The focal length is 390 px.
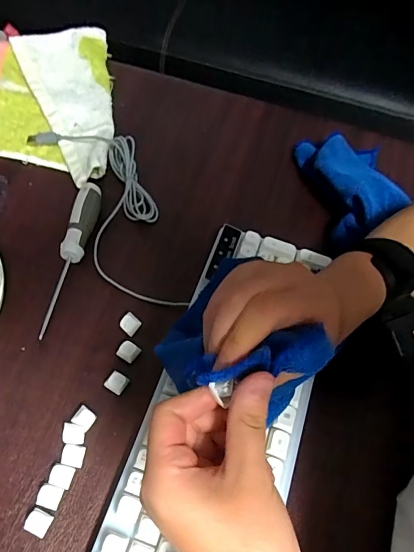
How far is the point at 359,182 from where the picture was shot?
1.533 ft

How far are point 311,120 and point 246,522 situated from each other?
52.4cm

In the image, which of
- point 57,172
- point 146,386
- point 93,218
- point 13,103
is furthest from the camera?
point 13,103

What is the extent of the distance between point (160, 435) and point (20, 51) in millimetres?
565

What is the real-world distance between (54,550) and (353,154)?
51.7 cm

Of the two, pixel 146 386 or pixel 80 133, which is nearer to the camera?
pixel 146 386

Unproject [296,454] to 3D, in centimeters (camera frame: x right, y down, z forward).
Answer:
(7.1, 14.7, 30.4)

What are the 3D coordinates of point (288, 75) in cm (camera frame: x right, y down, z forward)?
(20.3, -51.5, 130.4)

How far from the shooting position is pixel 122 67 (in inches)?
23.55

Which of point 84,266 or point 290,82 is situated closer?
point 84,266

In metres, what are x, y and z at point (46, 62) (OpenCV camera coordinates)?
(-0.214, -0.260, 0.570)

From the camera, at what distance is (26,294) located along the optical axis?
384 mm

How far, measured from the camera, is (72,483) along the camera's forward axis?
278 mm

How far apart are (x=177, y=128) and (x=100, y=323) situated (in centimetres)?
30.0

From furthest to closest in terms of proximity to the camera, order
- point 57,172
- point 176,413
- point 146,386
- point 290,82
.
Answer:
point 290,82
point 57,172
point 146,386
point 176,413

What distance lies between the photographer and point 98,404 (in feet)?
1.053

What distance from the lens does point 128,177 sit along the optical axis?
18.74 inches

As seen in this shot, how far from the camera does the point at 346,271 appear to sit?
323 millimetres

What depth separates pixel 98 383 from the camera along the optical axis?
13.16 inches

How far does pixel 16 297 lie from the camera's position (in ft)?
1.246

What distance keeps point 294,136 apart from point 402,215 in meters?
0.226

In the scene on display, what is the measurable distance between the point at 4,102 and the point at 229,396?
0.501 m

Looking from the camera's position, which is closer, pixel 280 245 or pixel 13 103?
pixel 280 245
